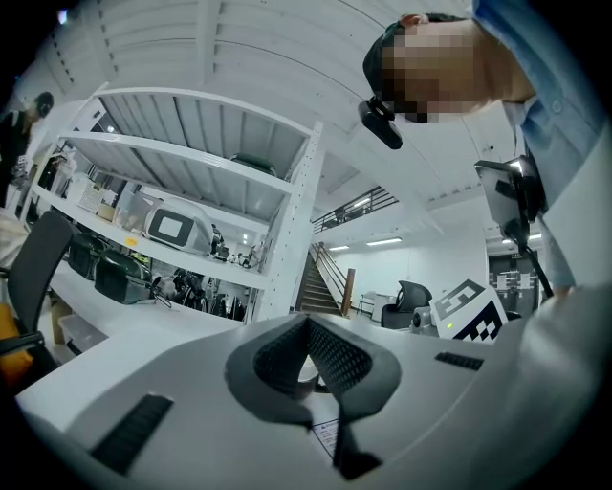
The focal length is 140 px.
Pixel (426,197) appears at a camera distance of 215.5 cm.
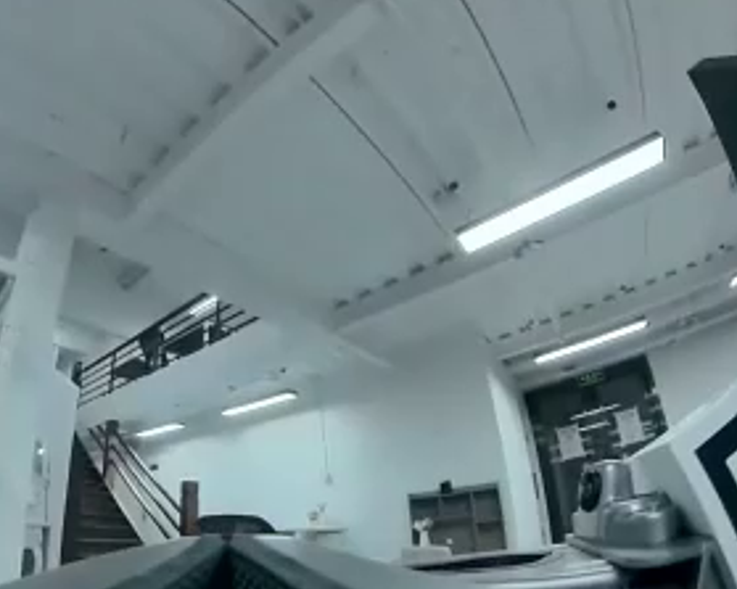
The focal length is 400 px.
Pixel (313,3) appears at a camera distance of 146.5 cm.
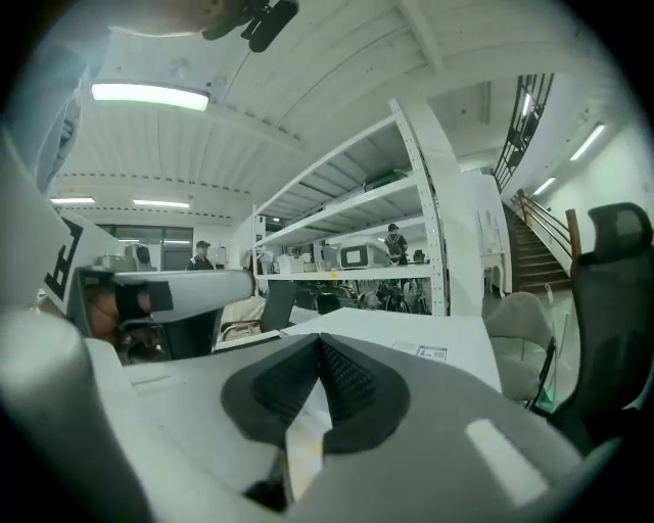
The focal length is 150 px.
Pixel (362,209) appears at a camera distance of 102.1 cm.
